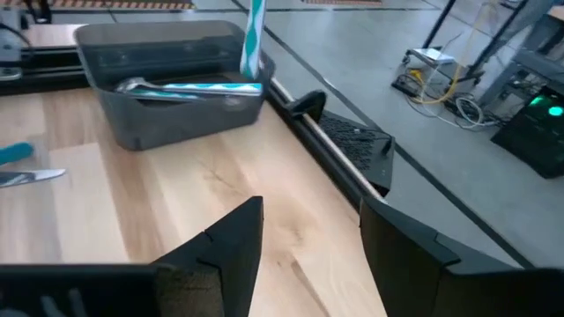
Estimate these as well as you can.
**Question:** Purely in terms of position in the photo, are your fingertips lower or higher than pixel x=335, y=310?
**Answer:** higher

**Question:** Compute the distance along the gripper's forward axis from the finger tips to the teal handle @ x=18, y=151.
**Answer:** 15.9 cm

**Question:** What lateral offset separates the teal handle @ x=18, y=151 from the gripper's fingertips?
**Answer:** 26.8 cm to the left

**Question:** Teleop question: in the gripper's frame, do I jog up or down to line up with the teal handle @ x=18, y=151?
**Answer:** down

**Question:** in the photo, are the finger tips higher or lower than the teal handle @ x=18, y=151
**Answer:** lower

